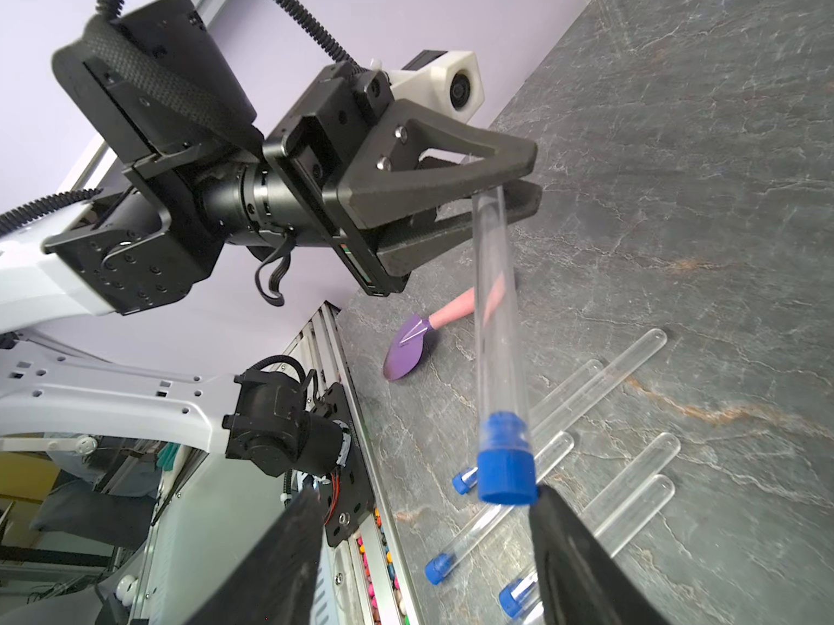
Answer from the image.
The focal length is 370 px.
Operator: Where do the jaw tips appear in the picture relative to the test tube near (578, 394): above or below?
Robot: below
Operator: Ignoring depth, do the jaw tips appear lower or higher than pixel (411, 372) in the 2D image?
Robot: lower
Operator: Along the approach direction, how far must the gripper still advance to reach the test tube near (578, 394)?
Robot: roughly 17.2 cm
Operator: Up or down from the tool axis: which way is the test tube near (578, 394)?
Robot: down
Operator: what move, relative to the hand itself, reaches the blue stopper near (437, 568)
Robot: right by 1.0 cm; down by 22.7 cm; forward by 11.4 cm
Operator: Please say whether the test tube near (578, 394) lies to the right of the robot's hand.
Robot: yes
